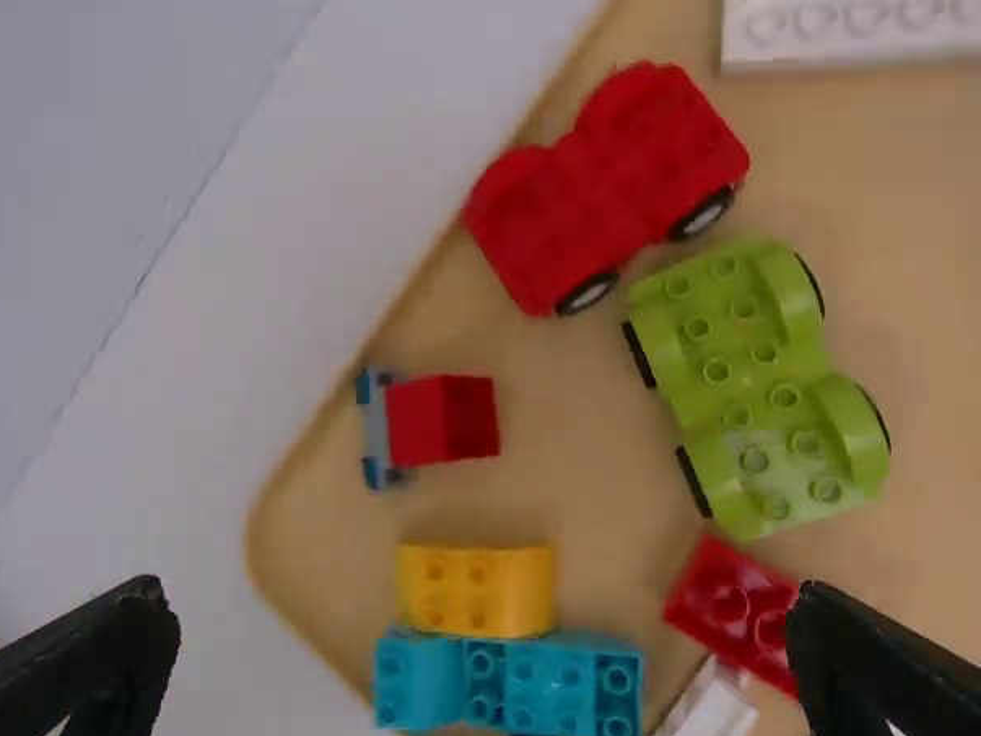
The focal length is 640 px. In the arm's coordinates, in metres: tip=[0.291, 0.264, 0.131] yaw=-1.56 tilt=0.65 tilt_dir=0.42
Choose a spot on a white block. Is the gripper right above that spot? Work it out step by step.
White block: pixel (851, 23)
Going straight down, the gripper lands at: (598, 521)
Error right in the image: about 0.096 m
Error up in the image: about 0.174 m
Image right, in the arm's axes = (cos(yaw), sin(yaw)) = (cos(-1.56), sin(-1.56)) = (0.011, -1.000)
Image up, in the arm's axes = (-sin(yaw), cos(yaw)) = (1.000, 0.011)
Move = error right * image right + error up * image up = 0.096 * (0.011, -1.000) + 0.174 * (1.000, 0.011) = (0.175, -0.094) m
Target = tip + move = (0.291, 0.264) + (0.175, -0.094) = (0.466, 0.170) m
Length of the move = sqrt(0.175^2 + (-0.094)^2) = 0.199 m
Lined up (within 0.02 m)? 0.199 >= 0.02, so no
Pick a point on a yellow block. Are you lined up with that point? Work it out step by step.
Yellow block: pixel (477, 591)
Going straight down, the gripper lands at: (598, 521)
Error right in the image: about -0.043 m
Error up in the image: about -0.025 m
Image right, in the arm's axes = (cos(yaw), sin(yaw)) = (cos(-1.56), sin(-1.56)) = (0.011, -1.000)
Image up, in the arm's axes = (-sin(yaw), cos(yaw)) = (1.000, 0.011)
Move = error right * image right + error up * image up = -0.043 * (0.011, -1.000) + (-0.025) * (1.000, 0.011) = (-0.025, 0.043) m
Target = tip + move = (0.291, 0.264) + (-0.025, 0.043) = (0.266, 0.307) m
Length of the move = sqrt((-0.025)^2 + 0.043^2) = 0.050 m
Lined up (within 0.02 m)? 0.050 >= 0.02, so no
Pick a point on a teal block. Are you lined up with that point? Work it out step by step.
Teal block: pixel (510, 689)
Going straight down, the gripper lands at: (598, 521)
Error right in the image: about -0.032 m
Error up in the image: about -0.060 m
Image right, in the arm's axes = (cos(yaw), sin(yaw)) = (cos(-1.56), sin(-1.56)) = (0.011, -1.000)
Image up, in the arm's axes = (-sin(yaw), cos(yaw)) = (1.000, 0.011)
Move = error right * image right + error up * image up = -0.032 * (0.011, -1.000) + (-0.060) * (1.000, 0.011) = (-0.060, 0.031) m
Target = tip + move = (0.291, 0.264) + (-0.060, 0.031) = (0.231, 0.295) m
Length of the move = sqrt((-0.060)^2 + 0.031^2) = 0.068 m
Lined up (within 0.02 m)? 0.068 >= 0.02, so no
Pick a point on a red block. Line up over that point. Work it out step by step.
Red block: pixel (732, 613)
Going straight down, the gripper lands at: (598, 521)
Error right in the image: about 0.046 m
Error up in the image: about -0.026 m
Image right, in the arm's axes = (cos(yaw), sin(yaw)) = (cos(-1.56), sin(-1.56)) = (0.011, -1.000)
Image up, in the arm's axes = (-sin(yaw), cos(yaw)) = (1.000, 0.011)
Move = error right * image right + error up * image up = 0.046 * (0.011, -1.000) + (-0.026) * (1.000, 0.011) = (-0.025, -0.046) m
Target = tip + move = (0.291, 0.264) + (-0.025, -0.046) = (0.266, 0.218) m
Length of the move = sqrt((-0.025)^2 + (-0.046)^2) = 0.052 m
Lined up to begin with (within 0.02 m)? 0.052 >= 0.02, so no
